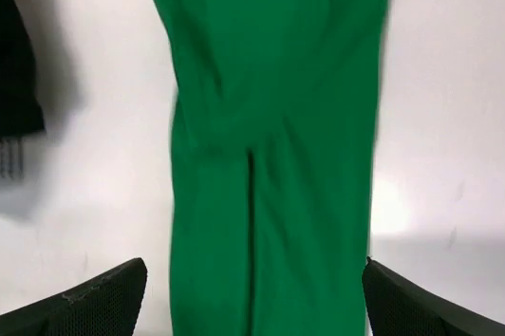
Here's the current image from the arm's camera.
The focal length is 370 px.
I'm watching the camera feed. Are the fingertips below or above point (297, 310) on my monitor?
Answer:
above
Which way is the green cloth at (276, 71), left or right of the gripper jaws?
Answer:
right
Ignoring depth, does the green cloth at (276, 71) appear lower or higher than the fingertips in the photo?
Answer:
higher
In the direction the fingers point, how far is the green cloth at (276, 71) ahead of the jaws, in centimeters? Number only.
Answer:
25.5
